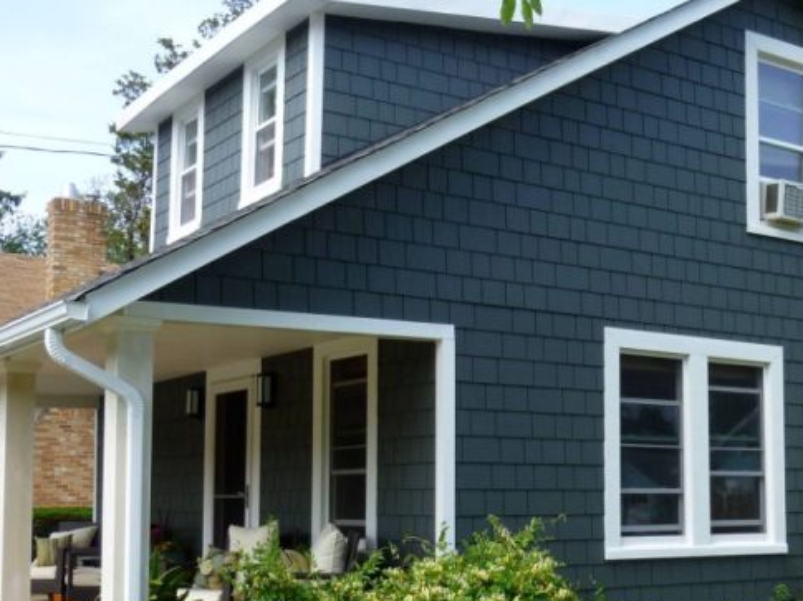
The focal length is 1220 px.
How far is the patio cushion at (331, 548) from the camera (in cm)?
824.2
